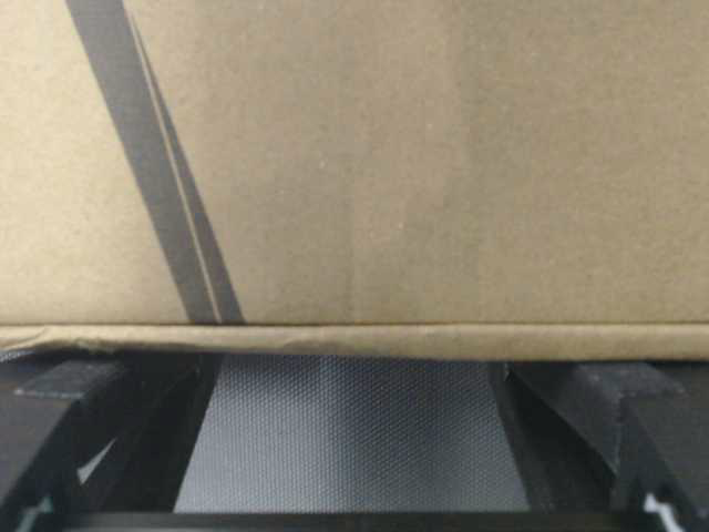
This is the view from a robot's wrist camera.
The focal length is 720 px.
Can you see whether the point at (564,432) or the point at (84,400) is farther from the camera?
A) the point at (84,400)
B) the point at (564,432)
B) the point at (564,432)
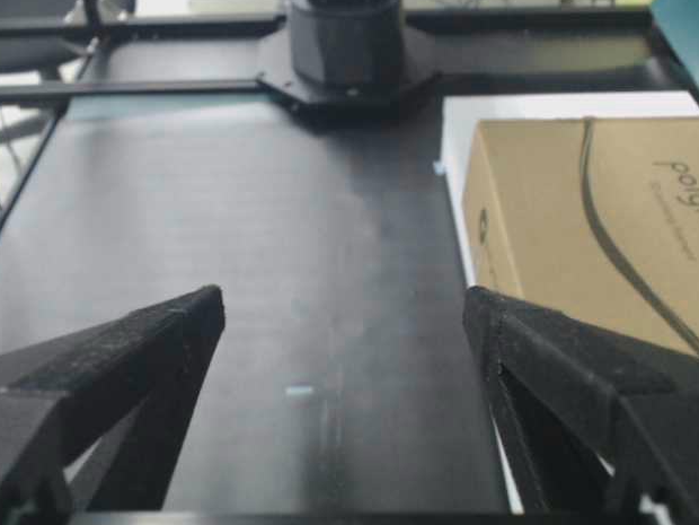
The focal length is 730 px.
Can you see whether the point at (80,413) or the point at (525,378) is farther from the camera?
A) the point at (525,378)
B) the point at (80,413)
A) the point at (525,378)
